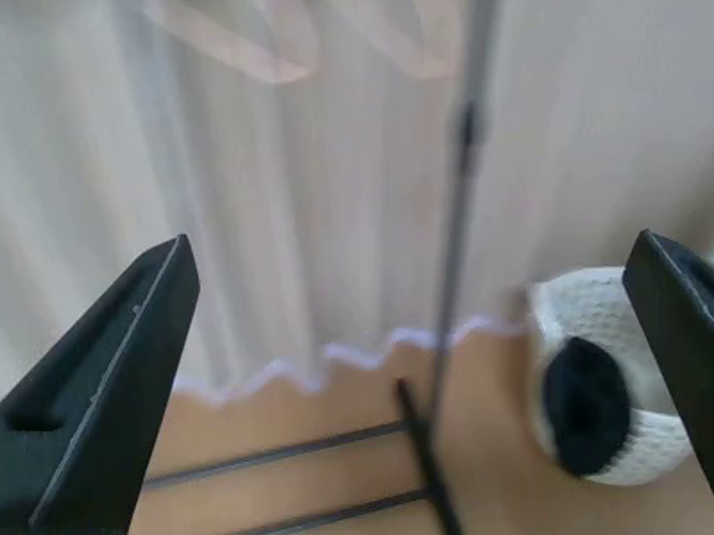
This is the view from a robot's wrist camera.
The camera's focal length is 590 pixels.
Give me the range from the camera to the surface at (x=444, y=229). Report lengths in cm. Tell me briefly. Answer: Roughly 123.5 centimeters from the viewpoint.
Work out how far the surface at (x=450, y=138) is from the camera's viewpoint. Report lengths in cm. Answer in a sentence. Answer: I'd say 108.2 centimeters.
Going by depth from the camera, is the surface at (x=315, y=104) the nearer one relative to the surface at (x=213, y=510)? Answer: yes
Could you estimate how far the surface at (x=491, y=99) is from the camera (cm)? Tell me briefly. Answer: Maybe 100.6 centimeters.
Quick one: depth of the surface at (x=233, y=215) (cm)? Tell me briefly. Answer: Roughly 106.5 centimeters from the viewpoint.
